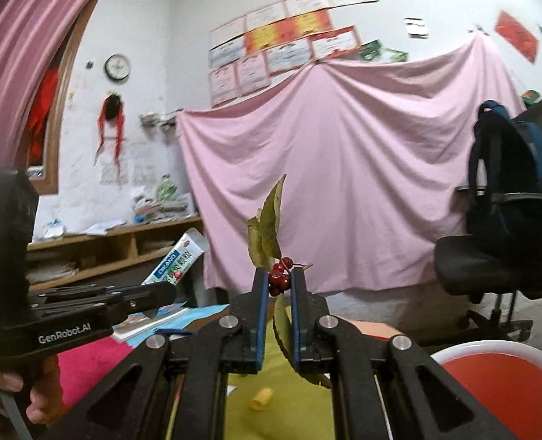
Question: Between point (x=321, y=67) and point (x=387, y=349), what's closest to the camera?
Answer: Point (x=387, y=349) is nearer the lens.

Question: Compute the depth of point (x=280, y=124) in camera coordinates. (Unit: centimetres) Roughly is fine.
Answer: 112 centimeters.

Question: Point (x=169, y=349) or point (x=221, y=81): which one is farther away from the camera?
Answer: I think point (x=221, y=81).

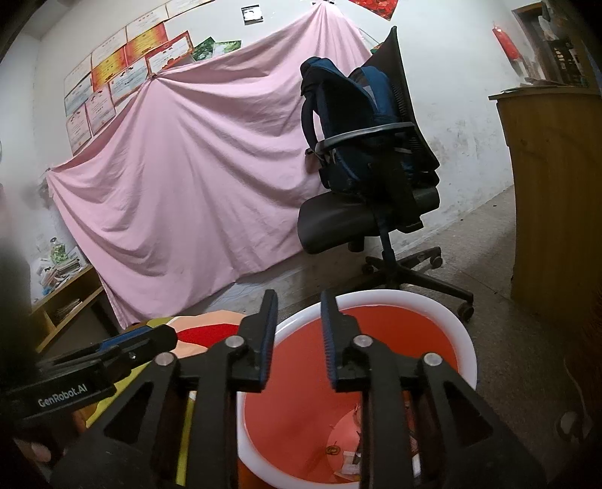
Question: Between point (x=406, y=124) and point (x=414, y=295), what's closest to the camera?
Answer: Point (x=414, y=295) is nearer the lens.

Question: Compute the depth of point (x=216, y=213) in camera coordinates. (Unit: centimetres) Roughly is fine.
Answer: 102 centimeters.

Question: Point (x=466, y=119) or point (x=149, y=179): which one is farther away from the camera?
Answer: I think point (x=466, y=119).

